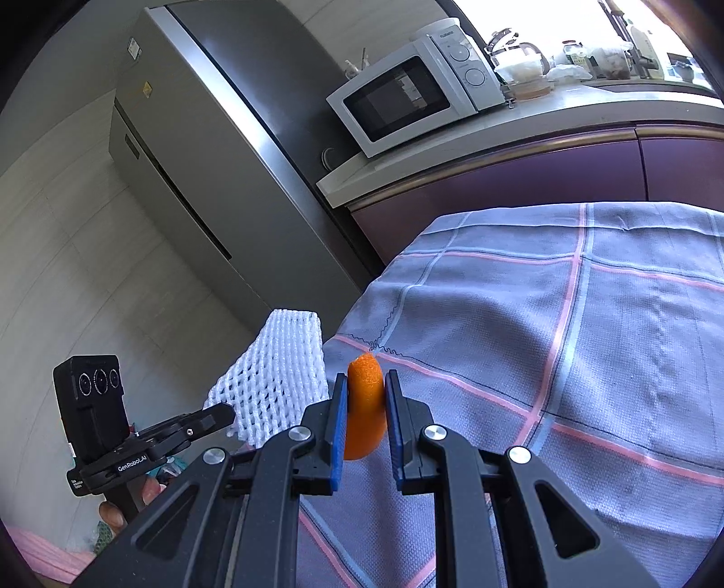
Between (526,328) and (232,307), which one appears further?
(232,307)

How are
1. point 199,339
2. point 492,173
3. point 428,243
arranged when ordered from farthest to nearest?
1. point 199,339
2. point 492,173
3. point 428,243

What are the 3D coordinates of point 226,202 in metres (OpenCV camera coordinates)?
(-0.418, -0.339, 0.730)

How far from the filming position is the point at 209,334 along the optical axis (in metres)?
1.293

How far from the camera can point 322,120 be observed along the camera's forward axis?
0.712 metres

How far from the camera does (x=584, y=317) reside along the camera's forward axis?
158 mm

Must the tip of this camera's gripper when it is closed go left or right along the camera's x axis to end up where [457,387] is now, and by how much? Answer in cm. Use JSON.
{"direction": "right", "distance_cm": 6.6}

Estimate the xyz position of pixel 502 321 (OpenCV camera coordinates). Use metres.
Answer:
(0.105, 0.006, 0.192)

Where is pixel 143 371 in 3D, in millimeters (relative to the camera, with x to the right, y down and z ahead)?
(-1063, 278, 1014)

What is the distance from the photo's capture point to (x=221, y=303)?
1355 millimetres

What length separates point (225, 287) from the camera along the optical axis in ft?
3.917

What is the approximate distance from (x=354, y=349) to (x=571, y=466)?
224 mm

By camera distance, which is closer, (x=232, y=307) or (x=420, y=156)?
(x=420, y=156)

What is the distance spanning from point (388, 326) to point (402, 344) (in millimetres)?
34

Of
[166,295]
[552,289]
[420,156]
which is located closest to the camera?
[552,289]

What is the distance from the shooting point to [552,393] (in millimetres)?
139

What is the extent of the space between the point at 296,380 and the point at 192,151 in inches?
32.25

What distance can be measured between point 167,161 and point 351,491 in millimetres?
1074

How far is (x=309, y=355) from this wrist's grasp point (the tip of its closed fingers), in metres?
0.078

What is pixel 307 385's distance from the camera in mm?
186

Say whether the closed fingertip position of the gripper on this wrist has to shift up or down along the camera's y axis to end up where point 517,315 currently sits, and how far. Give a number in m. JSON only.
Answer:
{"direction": "up", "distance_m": 0.035}

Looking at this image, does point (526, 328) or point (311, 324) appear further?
point (311, 324)

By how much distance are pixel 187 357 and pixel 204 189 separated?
2.848 feet

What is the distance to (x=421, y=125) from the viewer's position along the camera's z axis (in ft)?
1.978

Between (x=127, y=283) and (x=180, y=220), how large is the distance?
45.7 centimetres

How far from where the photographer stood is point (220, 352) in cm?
133.3

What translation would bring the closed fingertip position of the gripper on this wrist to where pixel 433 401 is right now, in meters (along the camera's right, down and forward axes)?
(0.048, 0.026, 0.057)
